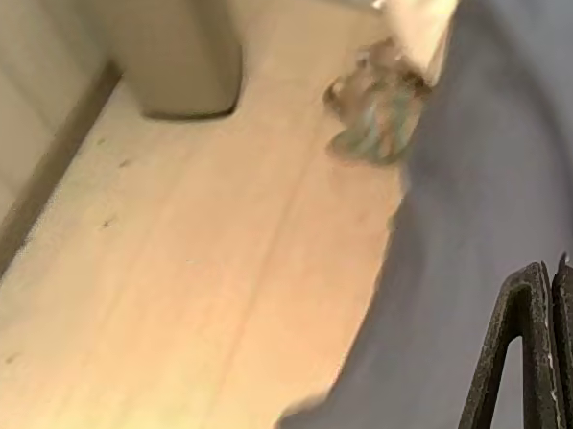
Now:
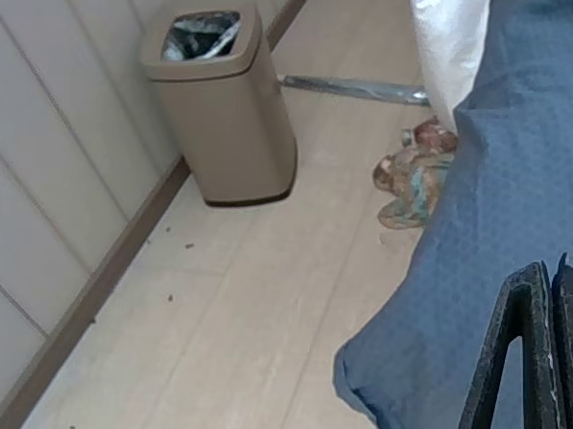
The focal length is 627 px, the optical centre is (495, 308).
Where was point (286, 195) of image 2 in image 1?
[231, 111]
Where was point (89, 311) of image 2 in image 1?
[20, 232]
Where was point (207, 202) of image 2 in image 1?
[144, 114]
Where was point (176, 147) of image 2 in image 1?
[105, 50]
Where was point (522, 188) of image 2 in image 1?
[453, 324]
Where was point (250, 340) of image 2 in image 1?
[193, 277]
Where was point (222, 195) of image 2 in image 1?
[160, 110]
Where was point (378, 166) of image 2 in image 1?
[330, 88]
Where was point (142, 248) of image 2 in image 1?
[73, 161]
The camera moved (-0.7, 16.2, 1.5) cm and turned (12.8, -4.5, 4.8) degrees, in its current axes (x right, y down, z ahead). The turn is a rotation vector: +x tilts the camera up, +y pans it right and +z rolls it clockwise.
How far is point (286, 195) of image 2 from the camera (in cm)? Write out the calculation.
Match in image 1: (231, 111)
Lens distortion: small
Corrected for the turn = (231, 111) rotated by (-12.8, 4.5, -4.8) degrees = (287, 279)
Disparity in y = 279 - 195 = 84 px
Pixels from centre = 279 - 308 = -29 px
Depth = (focal length * move down - pixels from centre * move ahead) / disparity = (627 * 16.2 - (-29) * 1.5) / 84 = (10157.4 - (-43.5)) / 84 = 10200.9 / 84 = 121.4 cm
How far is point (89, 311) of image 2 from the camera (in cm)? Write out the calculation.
Match in image 1: (20, 232)
Lens distortion: too large to triangulate
Estimated depth ~ 103.1 cm
